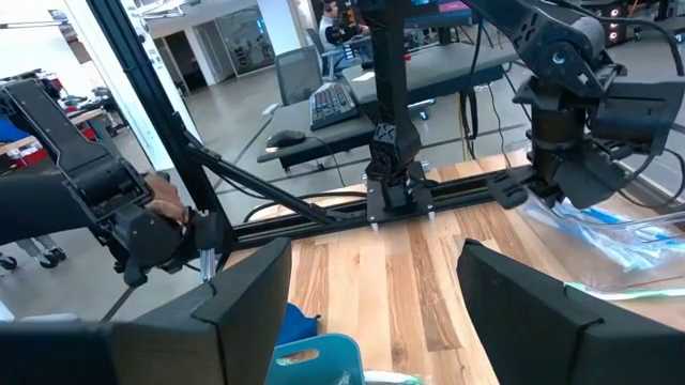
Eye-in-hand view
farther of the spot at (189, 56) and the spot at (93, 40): The spot at (189, 56)
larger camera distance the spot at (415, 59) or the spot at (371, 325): The spot at (415, 59)
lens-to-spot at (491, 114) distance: 3.11 m
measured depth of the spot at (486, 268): 0.09 m
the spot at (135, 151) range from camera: 4.52 m
